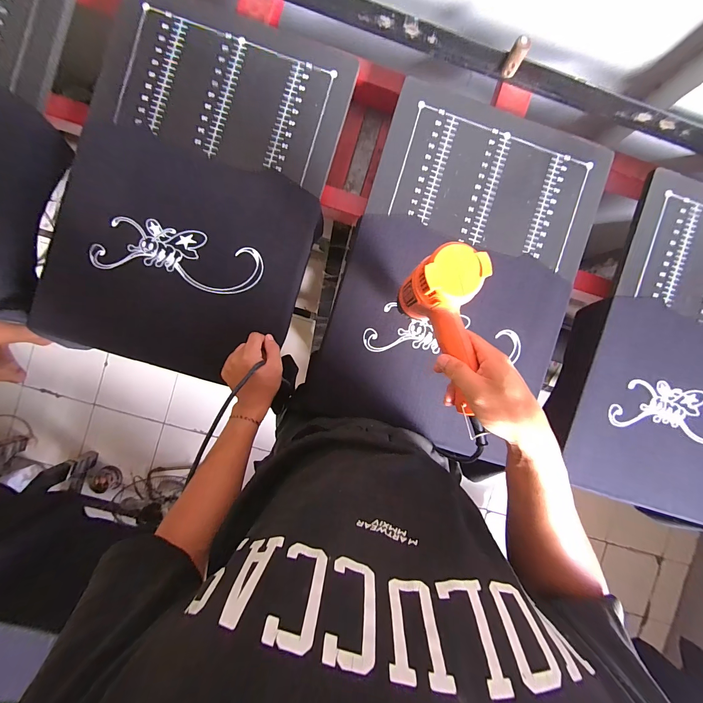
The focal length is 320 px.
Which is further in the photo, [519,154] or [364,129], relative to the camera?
[364,129]

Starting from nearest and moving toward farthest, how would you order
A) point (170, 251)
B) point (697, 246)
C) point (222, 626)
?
point (222, 626) < point (170, 251) < point (697, 246)

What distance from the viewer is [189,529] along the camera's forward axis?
39.5 cm

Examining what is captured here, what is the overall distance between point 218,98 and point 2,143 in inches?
14.26

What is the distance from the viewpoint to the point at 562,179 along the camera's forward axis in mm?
570

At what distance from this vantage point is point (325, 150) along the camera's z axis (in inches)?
21.76

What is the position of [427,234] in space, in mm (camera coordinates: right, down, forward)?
(134, -205, 556)

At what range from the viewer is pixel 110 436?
1.512 metres

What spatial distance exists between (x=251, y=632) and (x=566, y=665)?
217 mm

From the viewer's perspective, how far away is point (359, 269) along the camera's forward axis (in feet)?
1.785

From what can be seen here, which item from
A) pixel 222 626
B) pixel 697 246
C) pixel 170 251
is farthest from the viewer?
pixel 697 246

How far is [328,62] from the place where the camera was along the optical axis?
54.0cm

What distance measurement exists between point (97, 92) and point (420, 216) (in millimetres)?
575

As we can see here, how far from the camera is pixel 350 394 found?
1.835 ft

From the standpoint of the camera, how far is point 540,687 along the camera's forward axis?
199 millimetres

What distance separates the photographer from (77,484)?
1.416m

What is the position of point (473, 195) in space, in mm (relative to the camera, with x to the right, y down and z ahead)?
(215, -276, 560)

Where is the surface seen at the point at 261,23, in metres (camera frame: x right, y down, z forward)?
(-0.153, -0.556, 0.538)

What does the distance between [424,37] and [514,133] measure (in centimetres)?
22.2

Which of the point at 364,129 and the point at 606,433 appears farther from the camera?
the point at 364,129

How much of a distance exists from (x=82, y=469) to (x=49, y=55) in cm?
152.7

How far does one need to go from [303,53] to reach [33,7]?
0.443 meters
